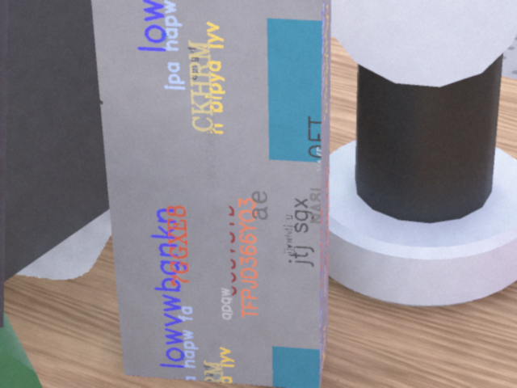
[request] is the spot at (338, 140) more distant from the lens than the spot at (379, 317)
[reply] Yes
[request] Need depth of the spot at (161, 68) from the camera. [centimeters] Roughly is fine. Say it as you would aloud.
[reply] Fifty-eight centimetres
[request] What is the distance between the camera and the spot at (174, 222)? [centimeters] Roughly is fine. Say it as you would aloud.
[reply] Sixty-two centimetres
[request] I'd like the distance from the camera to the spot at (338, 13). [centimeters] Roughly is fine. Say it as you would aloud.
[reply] Sixty-four centimetres
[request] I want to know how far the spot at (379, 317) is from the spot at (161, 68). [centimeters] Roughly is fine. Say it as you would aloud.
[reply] Nineteen centimetres
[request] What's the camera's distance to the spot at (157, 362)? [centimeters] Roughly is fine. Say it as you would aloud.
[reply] Sixty-six centimetres
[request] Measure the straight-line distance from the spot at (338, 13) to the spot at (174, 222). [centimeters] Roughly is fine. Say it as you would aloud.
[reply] Twelve centimetres
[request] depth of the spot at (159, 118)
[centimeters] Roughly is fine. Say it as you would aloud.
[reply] Fifty-nine centimetres
